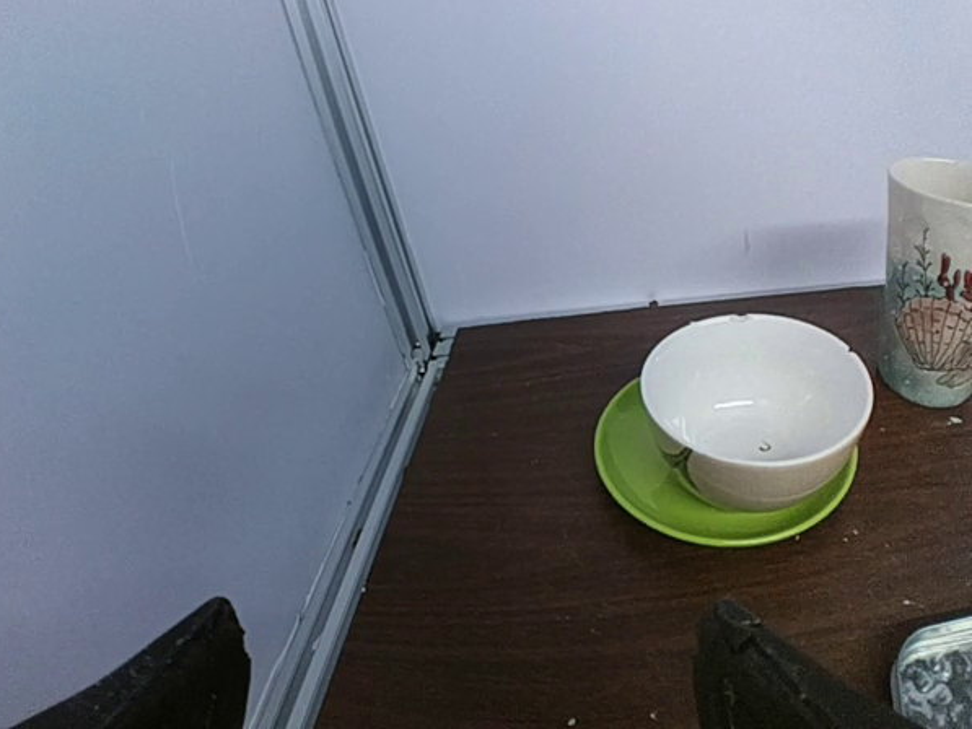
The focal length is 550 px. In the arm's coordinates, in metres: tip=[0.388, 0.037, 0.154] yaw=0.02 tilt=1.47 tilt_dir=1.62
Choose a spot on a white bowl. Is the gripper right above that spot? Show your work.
White bowl: at (761, 399)
Spot straight below the gripper: below the picture
Offset right in the picture ≈ 0.144 m
Offset up in the picture ≈ 0.176 m
Picture right, in the arm's axes = (cos(yaw), sin(yaw)) = (cos(0.02), sin(0.02)) = (1.000, 0.020)
Picture up, in the arm's axes = (-sin(yaw), cos(yaw)) = (-0.020, 1.000)
Move = offset right · picture right + offset up · picture up = 0.144 · (1.000, 0.020) + 0.176 · (-0.020, 1.000) = (0.140, 0.179) m
Goal = tip + move = (0.388, 0.037) + (0.140, 0.179) = (0.528, 0.216) m
Length of the move = √(0.140² + 0.179²) = 0.227 m
Lined up (within 0.02 m)? 0.227 ≥ 0.02, so no
